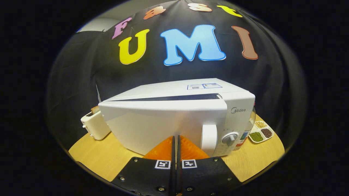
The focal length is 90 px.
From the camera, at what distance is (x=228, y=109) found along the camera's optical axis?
12.4 cm

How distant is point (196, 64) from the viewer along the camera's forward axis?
1.412 ft

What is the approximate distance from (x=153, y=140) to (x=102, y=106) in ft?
0.538

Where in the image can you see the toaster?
(93, 126)

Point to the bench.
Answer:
(256,161)

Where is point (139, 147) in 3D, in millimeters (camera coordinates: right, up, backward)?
(-106, -147, -206)

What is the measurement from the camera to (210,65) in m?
0.413

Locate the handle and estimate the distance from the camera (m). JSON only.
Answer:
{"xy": [209, 139], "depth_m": 0.100}

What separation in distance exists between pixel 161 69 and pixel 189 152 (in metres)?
0.506

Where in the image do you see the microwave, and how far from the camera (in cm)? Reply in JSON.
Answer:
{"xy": [174, 117], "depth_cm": 12.2}

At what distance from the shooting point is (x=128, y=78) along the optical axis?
1.853 feet

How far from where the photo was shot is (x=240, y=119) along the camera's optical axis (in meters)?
0.129

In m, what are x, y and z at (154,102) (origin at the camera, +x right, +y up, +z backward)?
(-0.035, -0.001, -0.138)

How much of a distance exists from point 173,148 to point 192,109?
0.206ft

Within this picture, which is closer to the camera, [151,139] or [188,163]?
[188,163]

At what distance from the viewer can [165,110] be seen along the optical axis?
12.1 cm

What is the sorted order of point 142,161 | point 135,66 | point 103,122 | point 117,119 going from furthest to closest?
point 135,66 > point 103,122 > point 117,119 > point 142,161

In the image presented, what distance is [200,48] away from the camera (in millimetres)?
385

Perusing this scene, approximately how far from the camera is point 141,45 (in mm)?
457

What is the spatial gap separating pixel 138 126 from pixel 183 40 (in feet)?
1.701

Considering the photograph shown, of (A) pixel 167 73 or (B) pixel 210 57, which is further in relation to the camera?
(A) pixel 167 73
